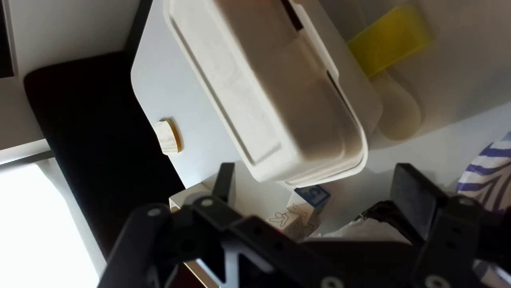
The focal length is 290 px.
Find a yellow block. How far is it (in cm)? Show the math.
Location: (396, 36)
Opposite edges: (378, 19), (400, 58)
Apparent size = √((400 − 378)² + (58 − 19)²) = 45 px
Physical size ≈ 3.0 cm
Depth = focal length × physical size / apparent size = 290 × 3.0 / 45 = 19.3 cm
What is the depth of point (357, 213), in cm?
30.2
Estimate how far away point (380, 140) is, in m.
0.26
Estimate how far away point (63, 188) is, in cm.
112.5
